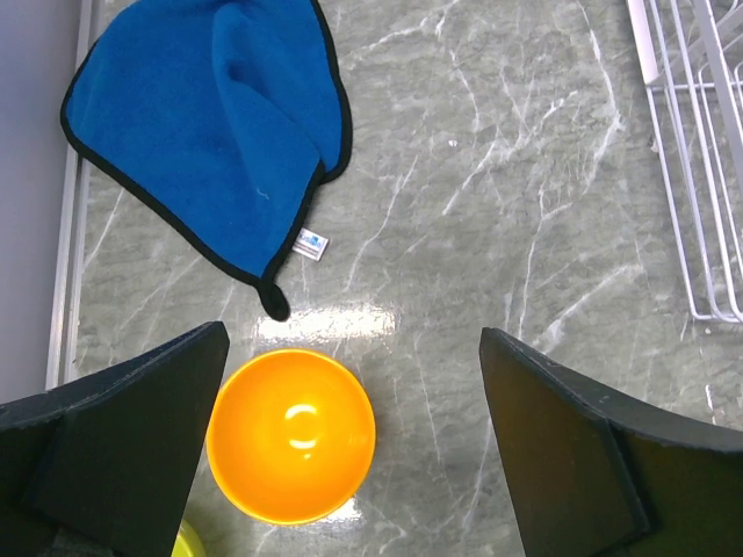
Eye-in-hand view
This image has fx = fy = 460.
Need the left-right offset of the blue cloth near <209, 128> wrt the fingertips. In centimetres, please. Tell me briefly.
14.0 cm left, approximately.
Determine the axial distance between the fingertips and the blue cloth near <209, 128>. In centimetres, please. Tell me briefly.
The blue cloth near <209, 128>: 27.6 cm.
